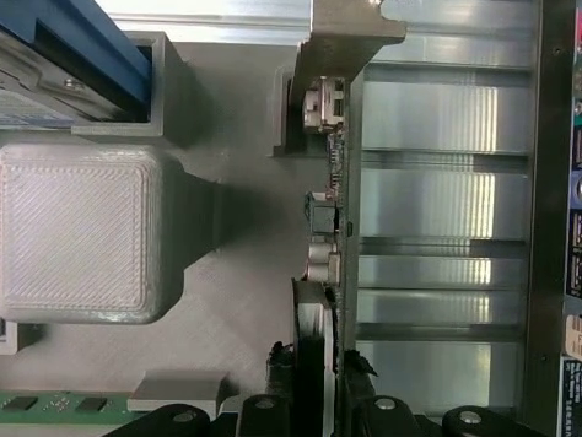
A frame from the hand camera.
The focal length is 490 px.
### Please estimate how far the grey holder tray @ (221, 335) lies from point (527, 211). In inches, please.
5.8 inches

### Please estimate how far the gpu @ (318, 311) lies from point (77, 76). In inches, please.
3.6 inches

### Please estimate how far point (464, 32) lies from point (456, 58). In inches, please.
0.5 inches

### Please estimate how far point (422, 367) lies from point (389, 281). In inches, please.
1.7 inches

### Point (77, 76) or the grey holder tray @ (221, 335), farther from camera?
The grey holder tray @ (221, 335)

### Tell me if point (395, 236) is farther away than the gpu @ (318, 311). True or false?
True

